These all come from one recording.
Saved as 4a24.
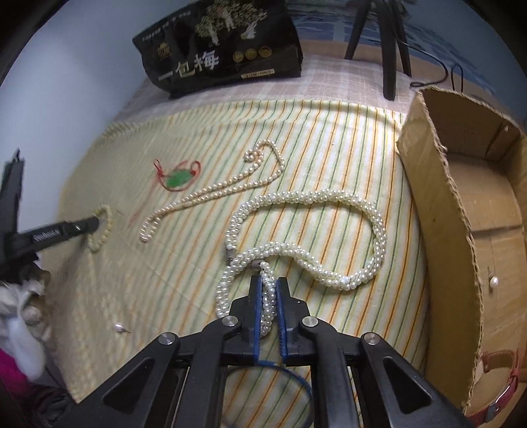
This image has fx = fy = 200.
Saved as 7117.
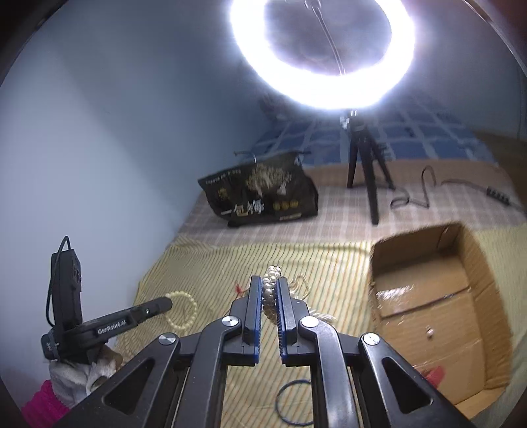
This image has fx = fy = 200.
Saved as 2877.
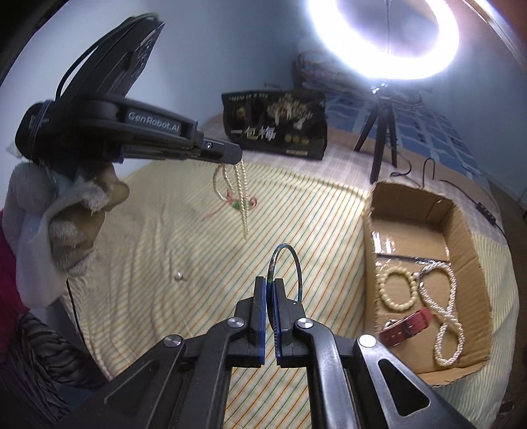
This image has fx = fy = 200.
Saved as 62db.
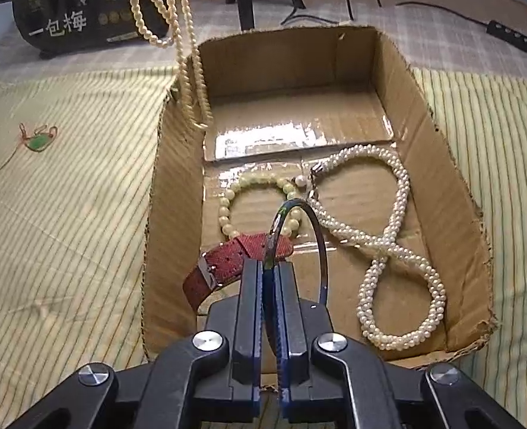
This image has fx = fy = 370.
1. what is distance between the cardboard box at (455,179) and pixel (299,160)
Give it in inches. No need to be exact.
5
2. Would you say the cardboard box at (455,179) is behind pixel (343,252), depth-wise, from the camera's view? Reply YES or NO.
NO.
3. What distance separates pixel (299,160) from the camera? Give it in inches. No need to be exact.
11
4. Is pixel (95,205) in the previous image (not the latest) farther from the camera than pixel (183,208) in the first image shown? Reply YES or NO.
NO.
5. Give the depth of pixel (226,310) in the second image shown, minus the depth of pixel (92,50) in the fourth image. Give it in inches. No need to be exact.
-4
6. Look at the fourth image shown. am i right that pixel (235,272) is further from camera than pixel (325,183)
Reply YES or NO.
NO.
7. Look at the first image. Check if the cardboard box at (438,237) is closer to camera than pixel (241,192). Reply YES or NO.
YES.
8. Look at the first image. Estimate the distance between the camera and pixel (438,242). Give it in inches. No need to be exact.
3
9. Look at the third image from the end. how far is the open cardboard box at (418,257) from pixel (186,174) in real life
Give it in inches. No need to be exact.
27
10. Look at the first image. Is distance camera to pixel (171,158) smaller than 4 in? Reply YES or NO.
NO.
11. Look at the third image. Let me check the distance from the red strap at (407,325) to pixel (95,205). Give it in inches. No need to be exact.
10
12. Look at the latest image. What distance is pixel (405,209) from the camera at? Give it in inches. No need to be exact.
10
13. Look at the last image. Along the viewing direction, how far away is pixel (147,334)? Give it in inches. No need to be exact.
7
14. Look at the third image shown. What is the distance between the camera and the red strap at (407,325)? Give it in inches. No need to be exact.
5
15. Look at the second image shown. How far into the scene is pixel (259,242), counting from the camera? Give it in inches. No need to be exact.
17
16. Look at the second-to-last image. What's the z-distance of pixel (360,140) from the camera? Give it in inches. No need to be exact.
16
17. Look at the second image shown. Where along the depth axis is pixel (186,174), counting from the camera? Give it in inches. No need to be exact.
25
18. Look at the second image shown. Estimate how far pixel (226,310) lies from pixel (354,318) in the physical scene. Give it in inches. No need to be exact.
9
